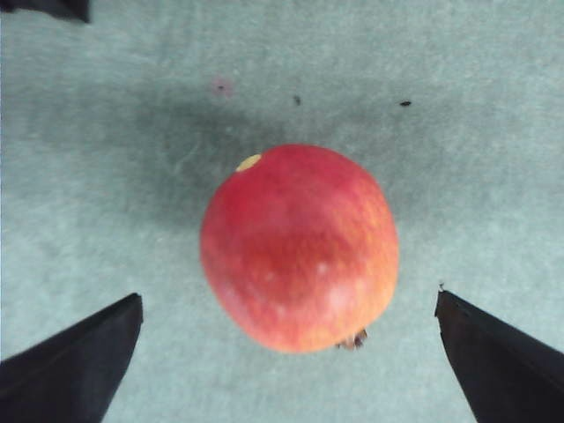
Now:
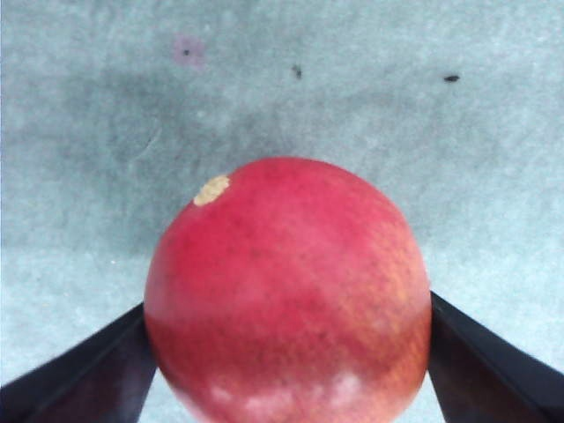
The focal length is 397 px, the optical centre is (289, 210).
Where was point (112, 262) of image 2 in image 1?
[158, 240]
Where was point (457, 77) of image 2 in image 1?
[409, 102]
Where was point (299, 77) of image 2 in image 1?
[298, 104]
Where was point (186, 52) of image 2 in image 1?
[221, 87]
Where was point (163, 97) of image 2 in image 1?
[203, 117]
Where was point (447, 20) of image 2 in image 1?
[399, 65]
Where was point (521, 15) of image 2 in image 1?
[451, 60]
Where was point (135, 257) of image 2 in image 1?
[176, 237]
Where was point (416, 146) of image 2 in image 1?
[384, 152]
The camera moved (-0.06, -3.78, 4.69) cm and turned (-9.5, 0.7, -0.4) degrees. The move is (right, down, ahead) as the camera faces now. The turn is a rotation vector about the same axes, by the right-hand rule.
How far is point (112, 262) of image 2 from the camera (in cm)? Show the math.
Same point in image 1: (158, 240)
Lens distortion: small
Without the rotation = (158, 240) rotated by (9.5, -0.7, 0.4) degrees = (152, 173)
Disparity in y = 173 - 262 = -89 px
Pixels from centre = 173 - 210 = -37 px
Depth = (focal length × move down - pixels from centre × move ahead) / disparity = (397 × (-3.78) - (-37) × 4.69) / (-89) = (-1500.66 - (-173.53)) / (-89) = -1327.13 / (-89) = 14.9 cm
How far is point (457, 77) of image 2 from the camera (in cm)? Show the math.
Same point in image 1: (409, 102)
Lens distortion: small
Without the rotation = (409, 102) rotated by (9.5, -0.7, 0.4) degrees = (412, 29)
Disparity in y = 29 - 77 = -48 px
Pixels from centre = 29 - 210 = -181 px
Depth = (focal length × move down - pixels from centre × move ahead) / disparity = (397 × (-3.78) - (-181) × 4.69) / (-48) = (-1500.66 - (-848.89)) / (-48) = -651.77 / (-48) = 13.6 cm
